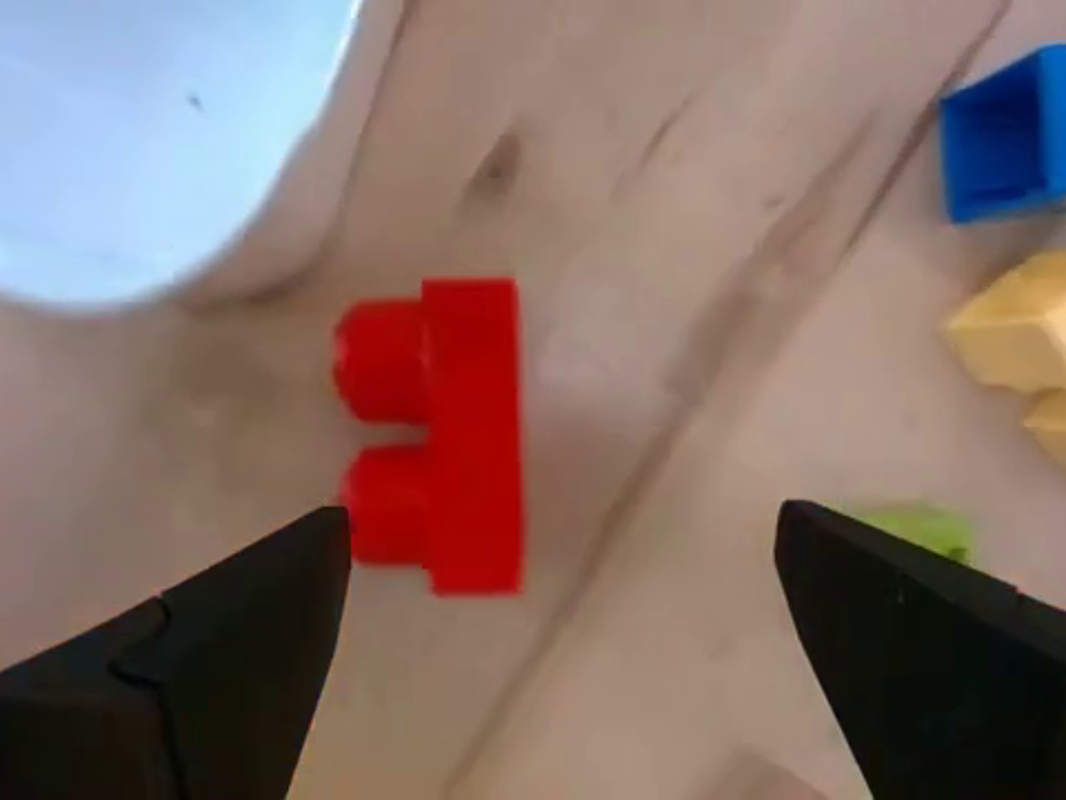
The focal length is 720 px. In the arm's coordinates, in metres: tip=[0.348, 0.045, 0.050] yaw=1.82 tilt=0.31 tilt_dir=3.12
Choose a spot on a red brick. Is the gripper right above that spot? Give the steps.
Red brick: at (438, 463)
Spot straight below the gripper: (538, 496)
Offset right in the image ≈ -0.020 m
Offset up in the image ≈ 0.007 m
Image right, in the arm's axes = (cos(yaw), sin(yaw)) = (cos(1.82), sin(1.82)) = (-0.247, 0.969)
Image up, in the arm's axes = (-sin(yaw), cos(yaw)) = (-0.969, -0.247)
Move = offset right · image right + offset up · image up = -0.020 · (-0.247, 0.969) + 0.007 · (-0.969, -0.247) = (-0.002, -0.021) m
New position = tip + move = (0.348, 0.045) + (-0.002, -0.021) = (0.346, 0.024) m
Length of the move = √((-0.002)² + (-0.021)²) = 0.021 m
Lined up (within 0.02 m)? 0.021 ≥ 0.02, so no
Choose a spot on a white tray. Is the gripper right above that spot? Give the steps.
White tray: at (47, 134)
Spot straight below the gripper: (538, 496)
Offset right in the image ≈ -0.106 m
Offset up in the image ≈ 0.079 m
Image right, in the arm's axes = (cos(yaw), sin(yaw)) = (cos(1.82), sin(1.82)) = (-0.247, 0.969)
Image up, in the arm's axes = (-sin(yaw), cos(yaw)) = (-0.969, -0.247)
Move = offset right · image right + offset up · image up = -0.106 · (-0.247, 0.969) + 0.079 · (-0.969, -0.247) = (-0.050, -0.122) m
New position = tip + move = (0.348, 0.045) + (-0.050, -0.122) = (0.298, -0.077) m
Length of the move = √((-0.050)² + (-0.122)²) = 0.132 m
Lined up (within 0.02 m)? 0.132 ≥ 0.02, so no
